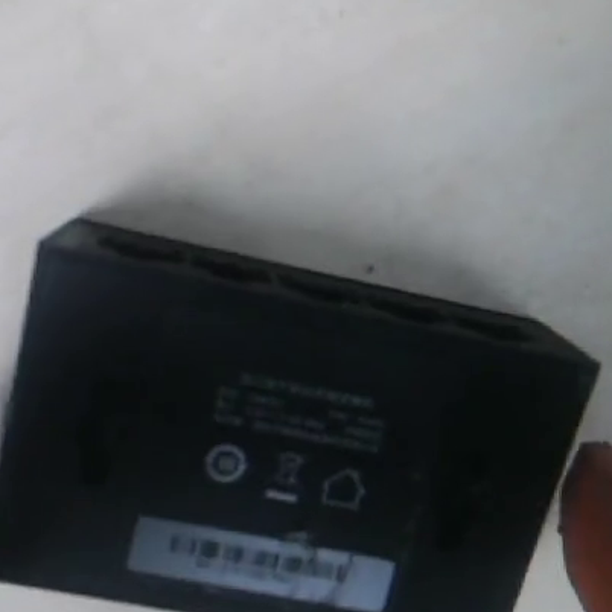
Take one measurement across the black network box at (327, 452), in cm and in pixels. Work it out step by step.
Physical size ≈ 7.9 cm
Opposite edges: (12, 394), (551, 494)
Size in the image = √((551 - 12)² + (494 - 394)²) = 548 px
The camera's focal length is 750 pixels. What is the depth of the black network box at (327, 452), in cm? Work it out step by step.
Distance = focal length × physical size / size in the image = 750 × 7.9 / 548 = 10.8 cm
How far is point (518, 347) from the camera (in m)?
0.107
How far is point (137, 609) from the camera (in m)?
0.142
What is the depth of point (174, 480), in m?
0.108
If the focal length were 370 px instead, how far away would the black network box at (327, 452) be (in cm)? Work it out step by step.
Distance = focal length × physical size / size in the image = 370 × 7.9 / 548 = 5.3 cm
